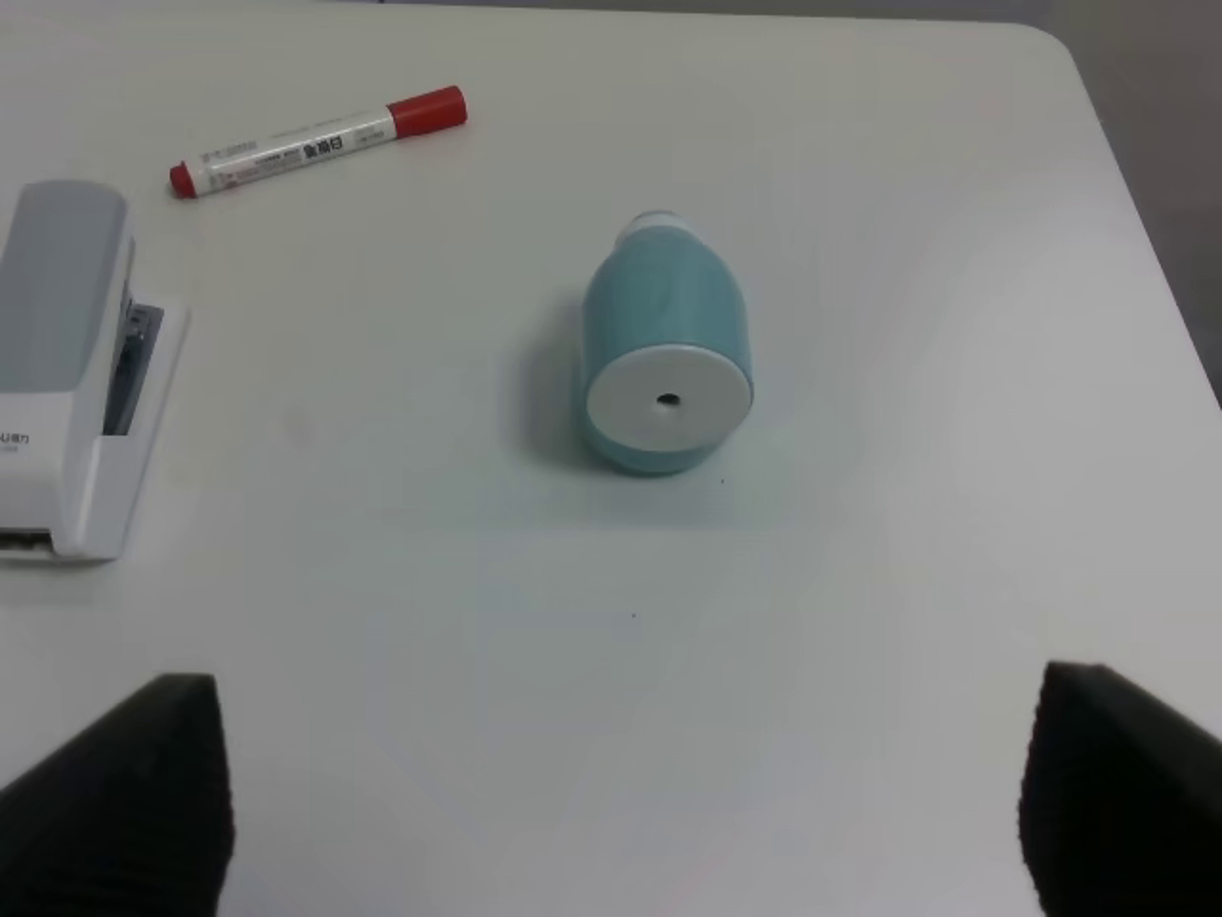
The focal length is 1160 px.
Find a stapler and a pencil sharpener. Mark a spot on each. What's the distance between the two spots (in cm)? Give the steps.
Stapler: at (67, 363), depth ≈ 40.2 cm
Pencil sharpener: at (665, 367), depth ≈ 40.0 cm
Difference in the image plane ≈ 20.5 cm
Depth difference = 40.2 − 40.0 = 0.2 cm
Straight-line distance = √(difference in the image plane² + depth difference²) = √(20.5² + 0.2²) = 20.5 cm
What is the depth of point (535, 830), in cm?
38.1
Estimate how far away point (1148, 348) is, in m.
0.532
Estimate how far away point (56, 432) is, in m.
0.392
